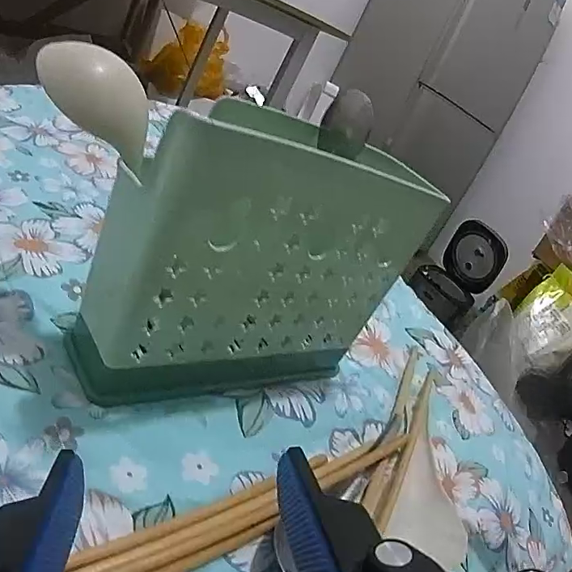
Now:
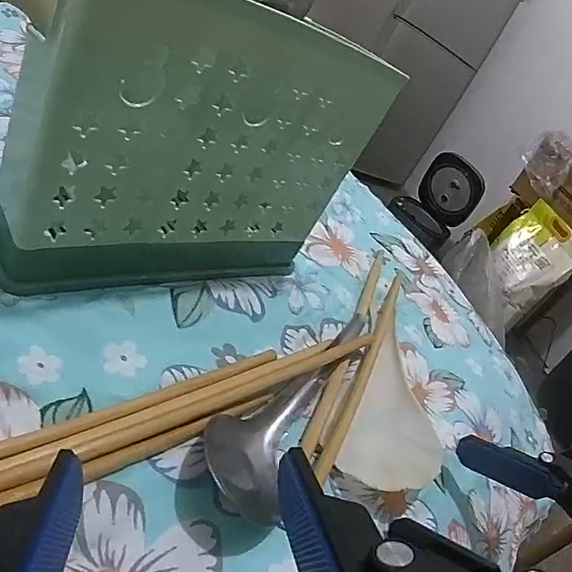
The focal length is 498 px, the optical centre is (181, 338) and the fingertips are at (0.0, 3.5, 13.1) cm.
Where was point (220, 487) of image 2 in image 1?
out of view
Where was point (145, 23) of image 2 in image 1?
[234, 180]
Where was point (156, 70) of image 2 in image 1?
[240, 219]
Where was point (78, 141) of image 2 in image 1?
[168, 280]
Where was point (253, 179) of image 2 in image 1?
[311, 300]
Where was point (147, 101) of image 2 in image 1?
[230, 245]
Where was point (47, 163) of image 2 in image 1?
[140, 299]
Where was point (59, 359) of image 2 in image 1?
[145, 469]
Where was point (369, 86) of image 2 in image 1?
[415, 213]
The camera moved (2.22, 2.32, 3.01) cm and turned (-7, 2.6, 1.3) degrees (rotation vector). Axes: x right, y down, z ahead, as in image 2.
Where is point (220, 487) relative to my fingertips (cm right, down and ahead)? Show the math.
Match in image 1: out of view, so can't triangulate
Depth by eye ≈ 14.9 cm
Right of the camera = (x − centre x) × depth ÷ focal length = (220 − 181) × 14.9 ÷ 498 = 1.2 cm
Down from the camera = (y − centre y) × depth ÷ focal length = (487 − 338) × 14.9 ÷ 498 = 4.5 cm
Offset = (right, down, depth) − fingertips = (1.2, 4.5, 14.9) − (0.0, 3.5, 13.1) = (1.2, 1.0, 1.8) cm
Between the fingers? maybe
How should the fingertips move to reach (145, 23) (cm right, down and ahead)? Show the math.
Match in image 1: (234, 180)
Lens distortion: too large to triangulate
Depth by eye ≈ 14.0 cm
Right of the camera ≈ -1.2 cm
Down from the camera ≈ -10.4 cm
Offset = (right, down, depth) − fingertips = (-1.2, -10.4, 14.0) − (0.0, 3.5, 13.1) = (-1.2, -13.9, 0.9) cm
Between the fingers? no
